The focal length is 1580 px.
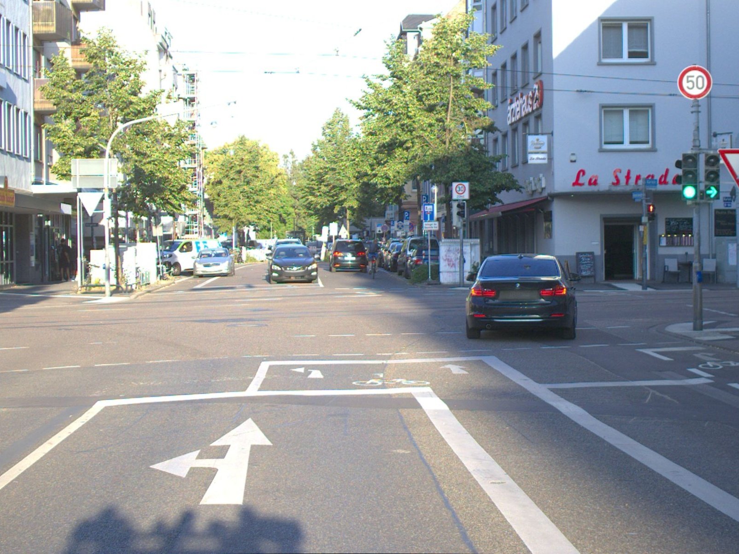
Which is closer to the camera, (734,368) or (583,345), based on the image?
(734,368)

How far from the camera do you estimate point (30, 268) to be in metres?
59.0

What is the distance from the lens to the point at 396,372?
19209mm

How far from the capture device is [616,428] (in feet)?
45.0

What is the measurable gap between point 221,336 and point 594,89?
1331 inches

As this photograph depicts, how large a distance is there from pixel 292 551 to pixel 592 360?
1391 centimetres

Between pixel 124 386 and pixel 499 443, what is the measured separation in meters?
6.19

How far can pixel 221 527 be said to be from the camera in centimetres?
856

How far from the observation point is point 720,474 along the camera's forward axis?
11089mm

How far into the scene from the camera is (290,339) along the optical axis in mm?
24536

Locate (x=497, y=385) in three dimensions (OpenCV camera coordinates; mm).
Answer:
(1428, 1201, 17702)

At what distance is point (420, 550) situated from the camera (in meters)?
7.95

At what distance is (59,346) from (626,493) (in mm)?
15094

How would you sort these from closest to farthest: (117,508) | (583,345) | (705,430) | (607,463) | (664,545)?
(664,545) < (117,508) < (607,463) < (705,430) < (583,345)

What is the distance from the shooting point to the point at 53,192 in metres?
65.2

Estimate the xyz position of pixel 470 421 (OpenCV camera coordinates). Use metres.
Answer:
(0.91, 1.28, 14.14)

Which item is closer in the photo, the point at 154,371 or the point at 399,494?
the point at 399,494

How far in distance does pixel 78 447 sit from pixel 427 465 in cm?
286

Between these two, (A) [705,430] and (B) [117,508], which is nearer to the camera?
(B) [117,508]

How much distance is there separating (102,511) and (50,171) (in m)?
56.7

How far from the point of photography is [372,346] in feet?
76.4

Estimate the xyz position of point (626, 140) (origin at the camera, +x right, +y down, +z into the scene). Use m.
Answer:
(9.23, -4.88, 56.98)

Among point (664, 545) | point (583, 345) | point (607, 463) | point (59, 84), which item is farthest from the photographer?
point (59, 84)
